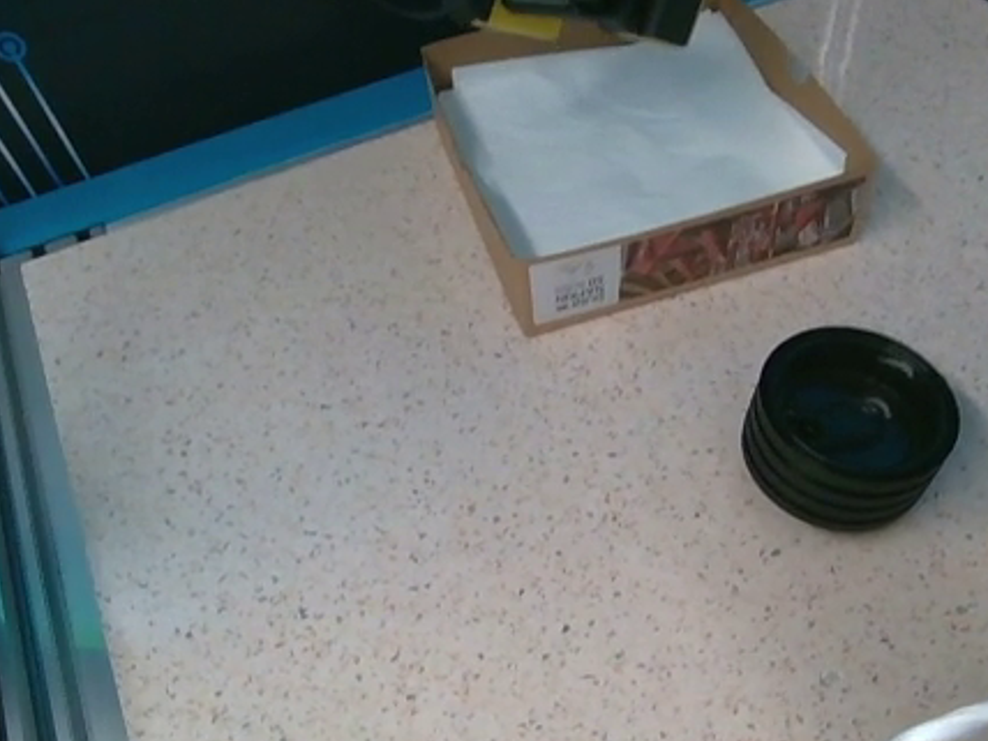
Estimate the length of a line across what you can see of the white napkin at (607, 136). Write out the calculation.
True span ~ 20.0 cm
Edges: (473, 169), (776, 96)
Span in the image = sqrt((776 - 473)**2 + (169 - 96)**2) = 312 px
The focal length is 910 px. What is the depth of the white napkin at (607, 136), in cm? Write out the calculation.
Depth = focal length * true span / span in the image = 910 * 20.0 / 312 = 58.3 cm
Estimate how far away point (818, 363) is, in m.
0.428
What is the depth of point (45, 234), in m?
0.601
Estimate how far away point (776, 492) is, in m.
0.414
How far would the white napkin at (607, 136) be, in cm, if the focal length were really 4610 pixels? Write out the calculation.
Depth = focal length * true span / span in the image = 4610 * 20.0 / 312 = 295.5 cm
